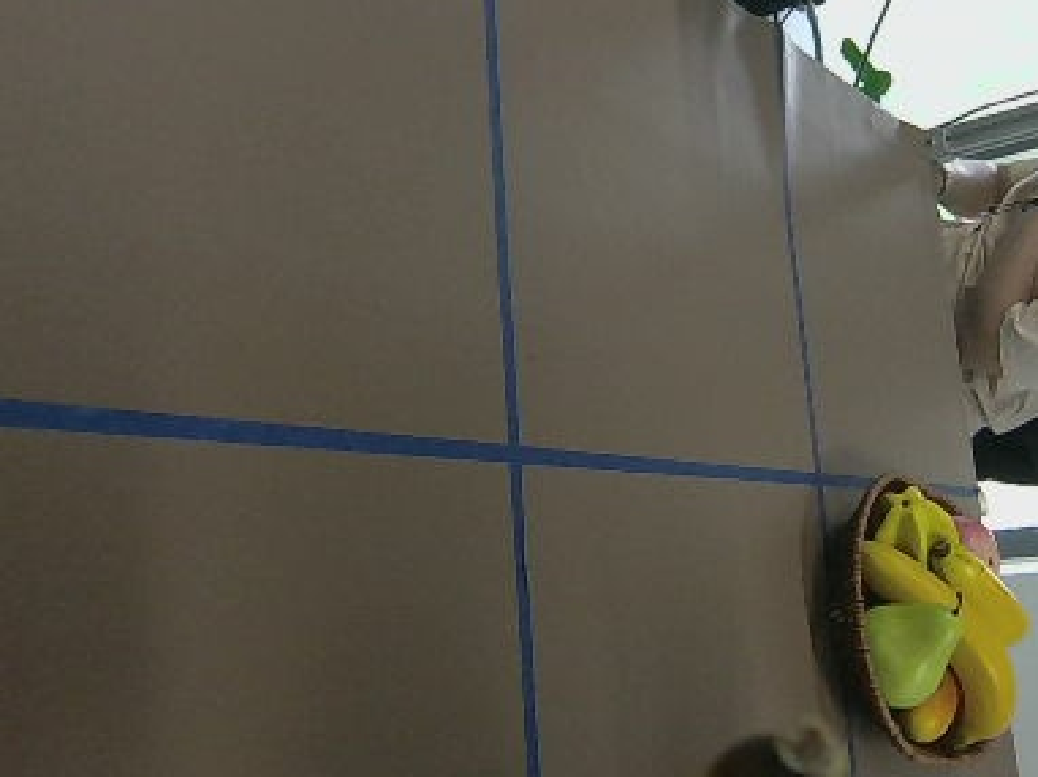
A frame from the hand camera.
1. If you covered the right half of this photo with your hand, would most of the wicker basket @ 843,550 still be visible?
no
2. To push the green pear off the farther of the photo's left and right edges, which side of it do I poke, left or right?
right
